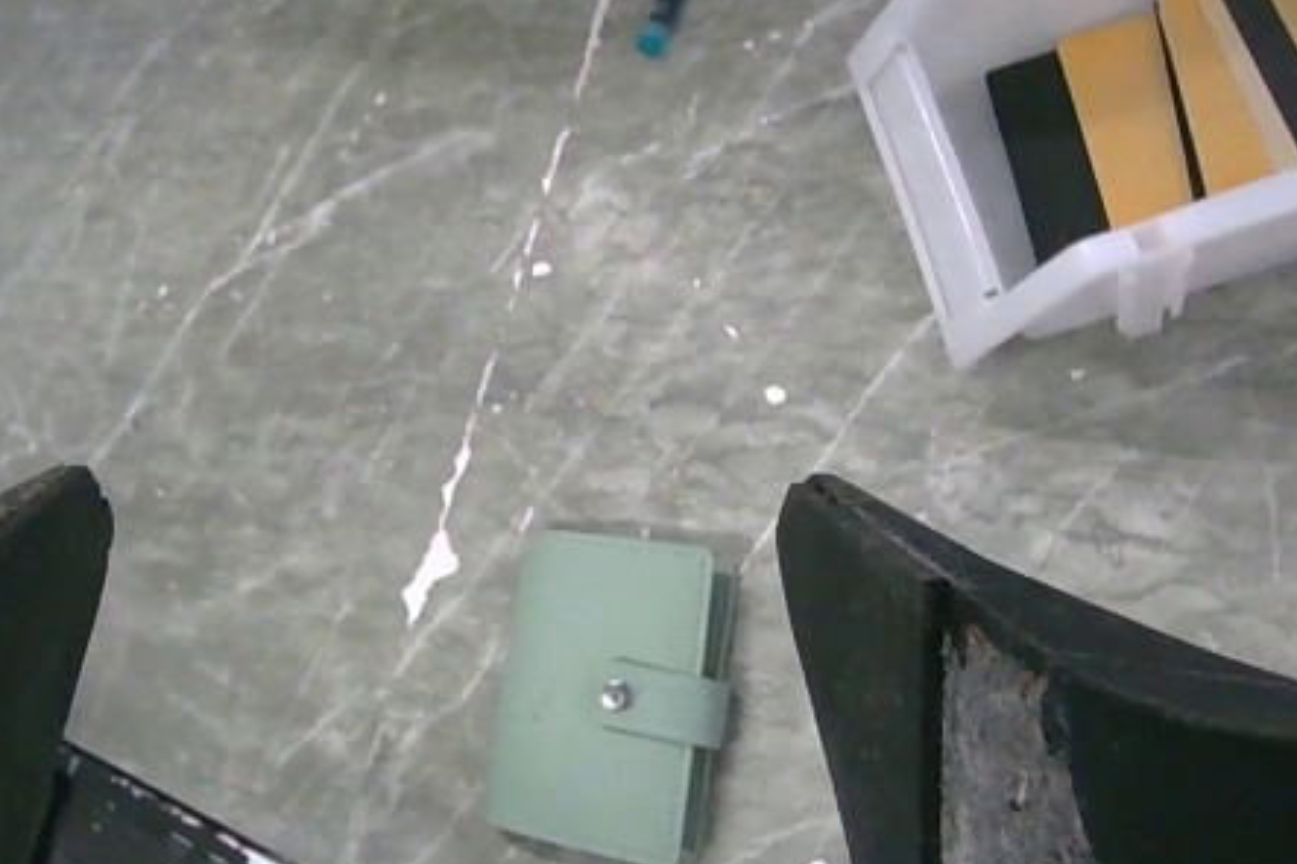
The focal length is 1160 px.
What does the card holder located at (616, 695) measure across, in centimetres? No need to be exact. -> roughly 8cm
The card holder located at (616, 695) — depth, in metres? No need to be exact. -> roughly 0.39m
